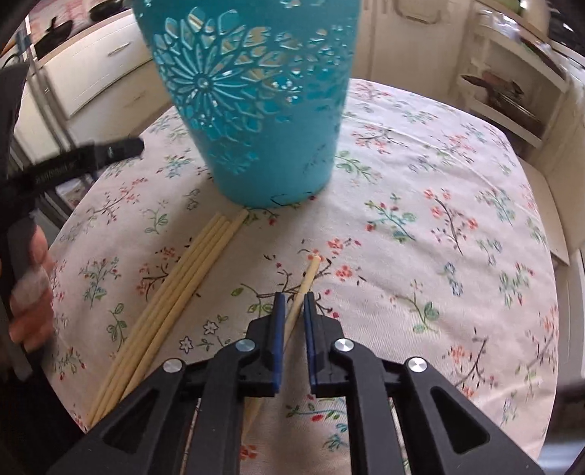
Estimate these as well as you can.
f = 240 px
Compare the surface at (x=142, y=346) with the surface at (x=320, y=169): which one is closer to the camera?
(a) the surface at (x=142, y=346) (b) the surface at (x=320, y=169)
(a)
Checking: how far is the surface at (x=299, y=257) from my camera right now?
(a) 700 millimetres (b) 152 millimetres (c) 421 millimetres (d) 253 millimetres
(b)
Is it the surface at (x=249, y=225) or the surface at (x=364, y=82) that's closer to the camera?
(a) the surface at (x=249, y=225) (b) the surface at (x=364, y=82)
(a)
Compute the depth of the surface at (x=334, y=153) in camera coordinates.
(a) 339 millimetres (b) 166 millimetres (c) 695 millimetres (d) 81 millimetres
(b)
